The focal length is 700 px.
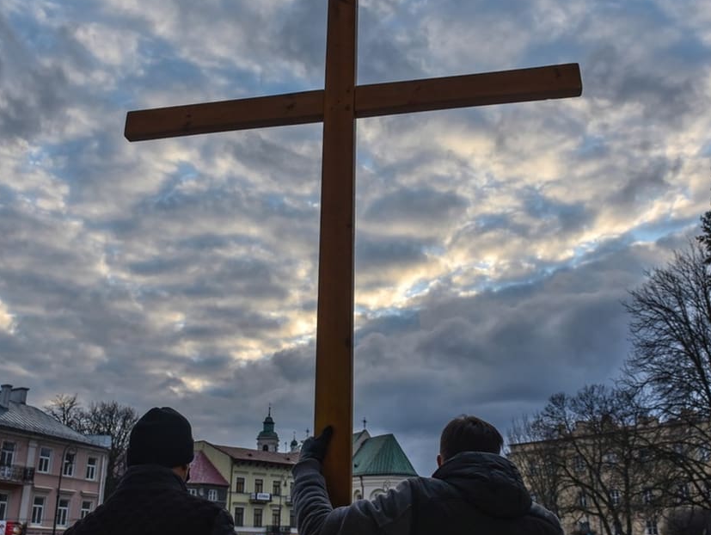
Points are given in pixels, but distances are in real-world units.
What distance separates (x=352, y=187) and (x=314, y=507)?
4.76 feet

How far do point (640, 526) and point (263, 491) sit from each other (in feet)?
102

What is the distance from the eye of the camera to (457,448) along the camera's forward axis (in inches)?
92.3

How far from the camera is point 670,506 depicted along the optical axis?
22434 millimetres

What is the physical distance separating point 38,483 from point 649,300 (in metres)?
29.5

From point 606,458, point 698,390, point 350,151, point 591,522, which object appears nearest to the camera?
point 350,151

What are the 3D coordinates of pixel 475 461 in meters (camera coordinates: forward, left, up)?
(2.20, -0.38, -0.61)

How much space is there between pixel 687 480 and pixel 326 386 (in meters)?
23.7

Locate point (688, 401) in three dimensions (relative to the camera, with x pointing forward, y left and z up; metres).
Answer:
(22.43, -10.68, -4.29)

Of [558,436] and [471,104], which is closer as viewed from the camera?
[471,104]

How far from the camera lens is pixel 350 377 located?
112 inches

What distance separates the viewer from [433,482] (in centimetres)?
216

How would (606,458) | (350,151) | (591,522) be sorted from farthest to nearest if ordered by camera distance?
(591,522) → (606,458) → (350,151)

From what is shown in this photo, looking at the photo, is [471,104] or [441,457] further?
[471,104]

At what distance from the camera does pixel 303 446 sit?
2.66 meters

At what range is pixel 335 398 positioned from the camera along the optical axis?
2.81 m

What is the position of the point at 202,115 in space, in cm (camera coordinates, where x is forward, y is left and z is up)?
(358, 79, 78)

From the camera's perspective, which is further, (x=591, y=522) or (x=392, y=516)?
(x=591, y=522)

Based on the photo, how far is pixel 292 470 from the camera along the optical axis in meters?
2.65

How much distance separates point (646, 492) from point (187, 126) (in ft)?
78.2

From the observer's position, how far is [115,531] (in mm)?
2142

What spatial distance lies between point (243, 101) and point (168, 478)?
1979 mm

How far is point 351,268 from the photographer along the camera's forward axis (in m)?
3.01
